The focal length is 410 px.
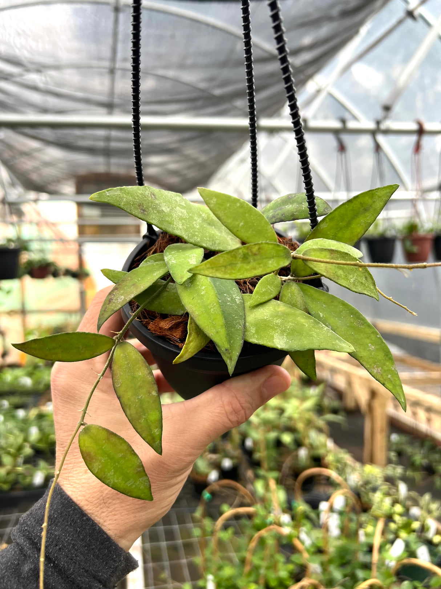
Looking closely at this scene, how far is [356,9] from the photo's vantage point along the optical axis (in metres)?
1.63

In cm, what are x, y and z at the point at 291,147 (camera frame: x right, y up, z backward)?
(88, 182, -508)

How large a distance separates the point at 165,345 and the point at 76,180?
3379mm

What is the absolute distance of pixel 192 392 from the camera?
524 millimetres

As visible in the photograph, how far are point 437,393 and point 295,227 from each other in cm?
200

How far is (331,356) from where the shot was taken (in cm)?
314

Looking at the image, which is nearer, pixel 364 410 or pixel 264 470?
pixel 264 470

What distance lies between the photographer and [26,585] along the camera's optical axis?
1.57 ft

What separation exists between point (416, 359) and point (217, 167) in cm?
241

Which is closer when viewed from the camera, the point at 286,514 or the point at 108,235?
the point at 286,514

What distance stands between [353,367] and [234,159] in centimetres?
354

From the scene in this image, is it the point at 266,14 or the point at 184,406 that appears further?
the point at 266,14

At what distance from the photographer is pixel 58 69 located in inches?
73.4

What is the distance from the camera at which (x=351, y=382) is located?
229 centimetres

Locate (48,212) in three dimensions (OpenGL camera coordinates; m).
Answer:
(-2.41, 1.15, -5.75)

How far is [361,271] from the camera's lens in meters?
0.34

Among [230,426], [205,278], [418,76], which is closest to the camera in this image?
[205,278]

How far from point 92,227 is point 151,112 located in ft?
11.5

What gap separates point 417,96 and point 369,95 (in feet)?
2.16

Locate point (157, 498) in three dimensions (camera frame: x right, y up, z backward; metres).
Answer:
(-0.08, -0.27, -0.54)

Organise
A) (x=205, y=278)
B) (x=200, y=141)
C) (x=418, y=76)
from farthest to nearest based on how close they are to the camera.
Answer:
(x=418, y=76)
(x=200, y=141)
(x=205, y=278)

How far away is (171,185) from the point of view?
11.6 ft

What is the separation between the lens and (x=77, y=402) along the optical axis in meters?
0.54
